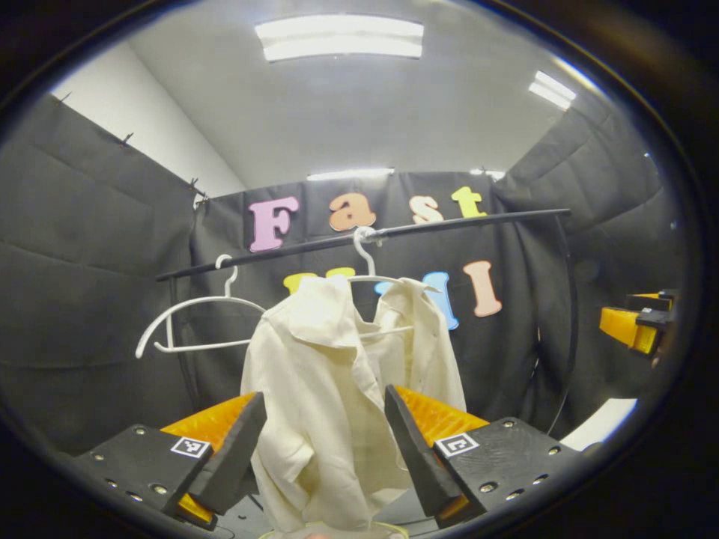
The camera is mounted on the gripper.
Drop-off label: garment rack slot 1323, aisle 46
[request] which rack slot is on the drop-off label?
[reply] The label says garment rack slot 1323.
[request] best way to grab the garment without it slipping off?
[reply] Pinch the collar gently and support the hanger
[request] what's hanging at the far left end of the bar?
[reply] An empty white hanger
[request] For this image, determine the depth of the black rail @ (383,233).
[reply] 41.7 centimeters
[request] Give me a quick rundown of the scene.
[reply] A cream shirt hangs from a white hanger on a dark horizontal bar, with another hanger beside it. Black fabric covers the walls behind, decorated with colourful cutout letters. Black and orange gripper jaws are in the foreground, and there are bright ceiling lights above.
